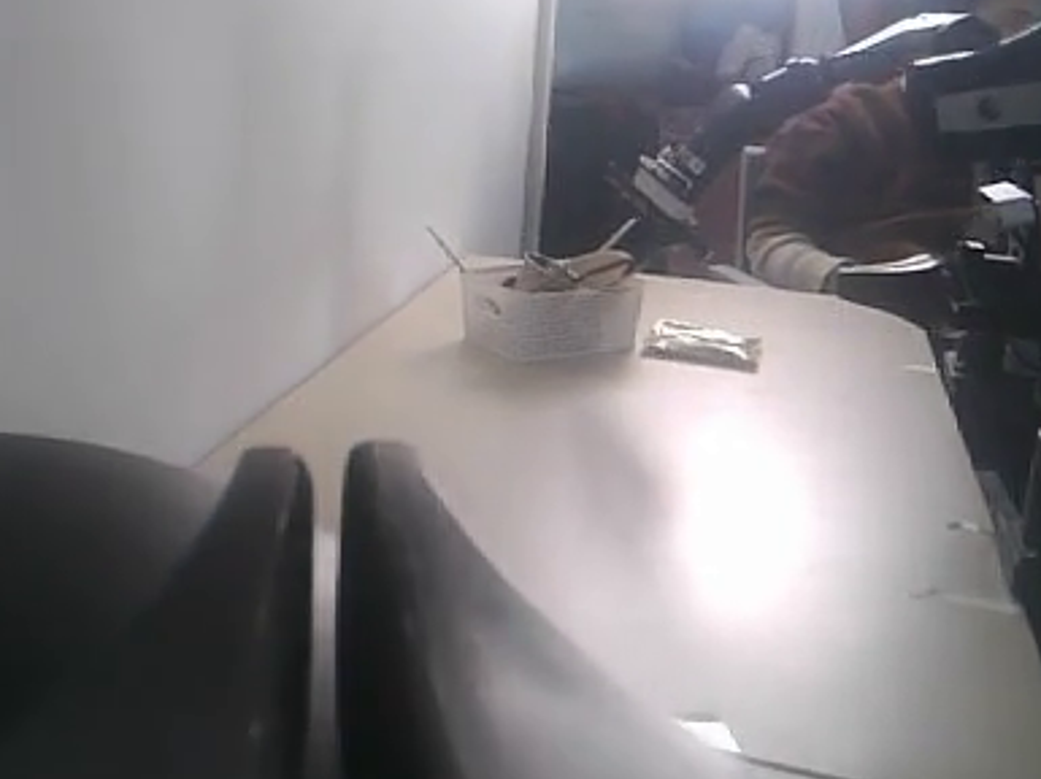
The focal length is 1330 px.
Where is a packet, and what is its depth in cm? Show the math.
Pixel: (701, 347)
Edges: (647, 336), (759, 358)
Apparent span = √((759 − 647)² + (358 − 336)²) = 114 px
Real span ≈ 11.8 cm
Distance = focal length × real span ÷ apparent span = 1330 × 11.8 ÷ 114 = 137.7 cm
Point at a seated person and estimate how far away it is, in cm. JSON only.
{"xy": [877, 166], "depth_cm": 181.9}
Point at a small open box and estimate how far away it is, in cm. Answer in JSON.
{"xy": [550, 312], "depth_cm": 134.8}
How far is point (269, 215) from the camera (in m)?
1.146
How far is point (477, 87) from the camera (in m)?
1.752
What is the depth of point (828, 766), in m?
0.681
